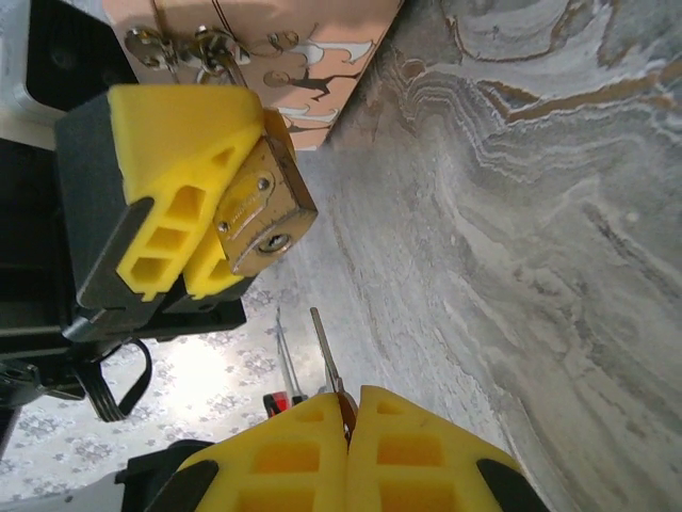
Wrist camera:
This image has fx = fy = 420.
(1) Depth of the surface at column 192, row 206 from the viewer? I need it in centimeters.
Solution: 11.3 centimeters
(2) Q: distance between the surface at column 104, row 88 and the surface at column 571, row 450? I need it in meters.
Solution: 0.193 meters
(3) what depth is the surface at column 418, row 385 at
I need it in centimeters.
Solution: 14.2 centimeters
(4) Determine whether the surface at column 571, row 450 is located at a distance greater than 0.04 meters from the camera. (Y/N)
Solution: Y
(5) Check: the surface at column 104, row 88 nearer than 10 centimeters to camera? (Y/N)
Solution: N
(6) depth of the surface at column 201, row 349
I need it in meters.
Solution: 0.633 meters
